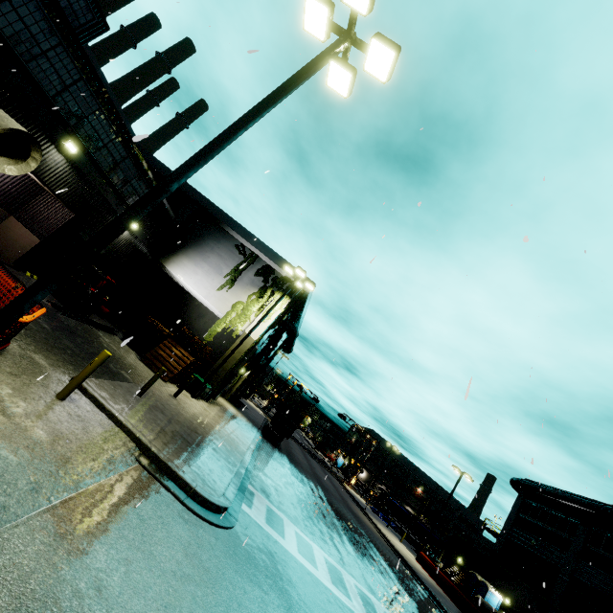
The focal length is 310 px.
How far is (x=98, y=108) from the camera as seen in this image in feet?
41.7

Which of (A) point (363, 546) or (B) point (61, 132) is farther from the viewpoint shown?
(A) point (363, 546)

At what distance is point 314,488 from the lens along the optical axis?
80.0 feet

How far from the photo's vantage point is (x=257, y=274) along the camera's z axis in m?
22.5

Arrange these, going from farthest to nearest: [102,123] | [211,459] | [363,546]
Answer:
[363,546] → [102,123] → [211,459]

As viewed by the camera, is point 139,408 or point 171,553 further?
point 139,408

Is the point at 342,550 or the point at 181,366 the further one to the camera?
the point at 181,366

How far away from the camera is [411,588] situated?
1831cm

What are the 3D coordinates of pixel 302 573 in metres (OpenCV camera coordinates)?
(-0.12, 7.59, 8.73)

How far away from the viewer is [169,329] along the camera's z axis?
24.7 meters

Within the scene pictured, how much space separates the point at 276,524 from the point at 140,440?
598 centimetres

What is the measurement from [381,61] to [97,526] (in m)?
10.2

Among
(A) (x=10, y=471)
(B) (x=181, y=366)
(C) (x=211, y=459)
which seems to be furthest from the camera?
(B) (x=181, y=366)

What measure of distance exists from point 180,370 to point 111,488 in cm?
1187

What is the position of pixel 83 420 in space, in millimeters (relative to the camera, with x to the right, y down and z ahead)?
(-4967, 2531, 6836)

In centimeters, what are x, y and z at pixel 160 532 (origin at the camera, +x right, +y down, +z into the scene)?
(-270, 418, 568)

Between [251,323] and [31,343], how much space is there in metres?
13.6

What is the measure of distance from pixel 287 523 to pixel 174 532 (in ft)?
23.2

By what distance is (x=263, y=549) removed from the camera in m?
8.23

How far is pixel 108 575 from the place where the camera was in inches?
162

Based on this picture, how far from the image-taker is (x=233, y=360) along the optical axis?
20.1 metres

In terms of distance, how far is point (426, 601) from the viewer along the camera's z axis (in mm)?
18234

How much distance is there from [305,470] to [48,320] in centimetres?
2552
